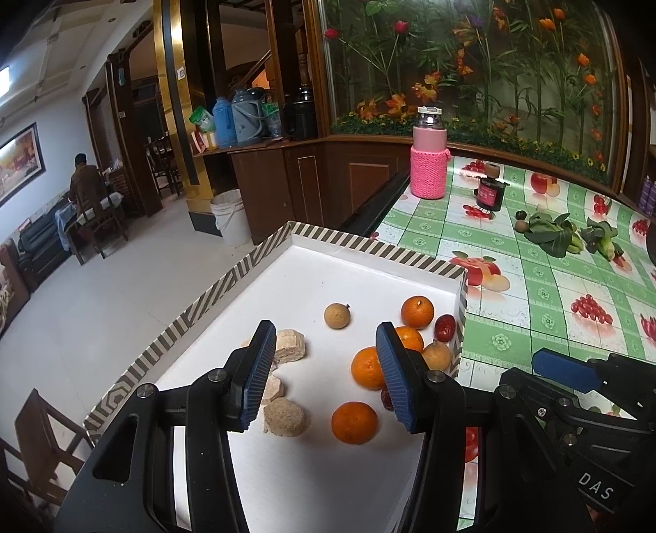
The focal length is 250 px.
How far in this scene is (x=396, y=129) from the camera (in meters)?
1.16

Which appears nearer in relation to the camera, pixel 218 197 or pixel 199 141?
pixel 199 141

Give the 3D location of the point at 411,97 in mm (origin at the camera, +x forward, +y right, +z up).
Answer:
(1029, 424, 858)

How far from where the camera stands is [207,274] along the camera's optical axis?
1.62 meters

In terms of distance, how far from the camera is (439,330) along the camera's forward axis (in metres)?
0.21

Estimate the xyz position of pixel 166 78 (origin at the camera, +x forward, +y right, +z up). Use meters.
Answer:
(1.289, -1.294, 1.520)

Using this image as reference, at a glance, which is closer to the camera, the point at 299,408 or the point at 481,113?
the point at 299,408

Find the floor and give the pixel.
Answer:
(102,308)

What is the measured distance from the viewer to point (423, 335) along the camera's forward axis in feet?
0.72

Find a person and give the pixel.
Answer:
(83, 180)

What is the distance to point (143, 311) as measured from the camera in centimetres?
135.8

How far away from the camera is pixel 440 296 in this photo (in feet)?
0.85

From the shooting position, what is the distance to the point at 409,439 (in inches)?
5.68

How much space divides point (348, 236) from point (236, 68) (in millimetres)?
4612

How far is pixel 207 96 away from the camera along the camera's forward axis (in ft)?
4.86

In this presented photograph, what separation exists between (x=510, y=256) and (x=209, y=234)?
2.23 m

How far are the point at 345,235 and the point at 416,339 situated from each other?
0.15 m

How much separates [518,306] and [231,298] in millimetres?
329

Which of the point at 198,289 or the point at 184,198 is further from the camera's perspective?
the point at 184,198
